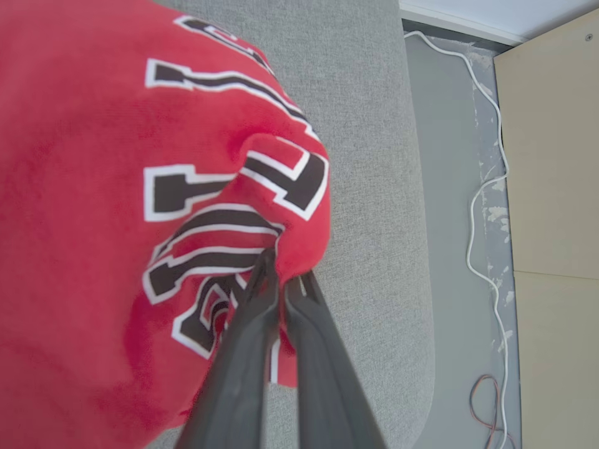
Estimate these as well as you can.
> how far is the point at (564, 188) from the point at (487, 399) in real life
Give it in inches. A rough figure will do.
approximately 26 inches
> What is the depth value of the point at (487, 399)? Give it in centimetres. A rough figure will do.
approximately 95 centimetres
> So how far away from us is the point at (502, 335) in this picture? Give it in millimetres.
approximately 963 millimetres
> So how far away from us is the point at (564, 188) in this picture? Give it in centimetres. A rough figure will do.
approximately 85 centimetres
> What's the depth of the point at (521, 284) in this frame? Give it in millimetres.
approximately 979 millimetres
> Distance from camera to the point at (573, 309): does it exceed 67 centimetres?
yes
